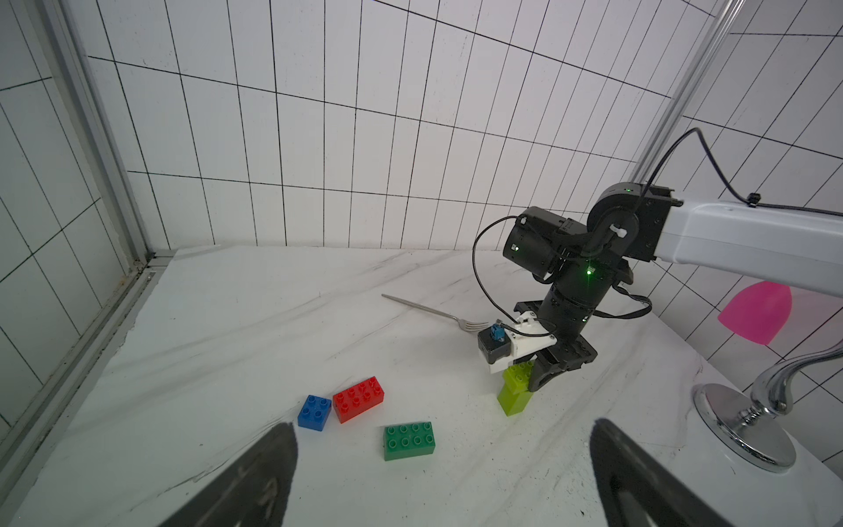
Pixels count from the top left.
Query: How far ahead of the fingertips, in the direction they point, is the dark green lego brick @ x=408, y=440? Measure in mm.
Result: Something like 173 mm.
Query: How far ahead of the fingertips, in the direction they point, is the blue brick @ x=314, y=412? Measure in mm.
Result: Something like 187 mm.
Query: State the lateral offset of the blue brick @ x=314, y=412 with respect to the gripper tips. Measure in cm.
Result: From here, 15.1 cm left.
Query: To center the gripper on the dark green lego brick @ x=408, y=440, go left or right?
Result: Left, as far as I can tell.
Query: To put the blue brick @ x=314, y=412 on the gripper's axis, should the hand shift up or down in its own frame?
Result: It's down.
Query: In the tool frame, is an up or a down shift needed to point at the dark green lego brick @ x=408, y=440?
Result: Move the gripper down.
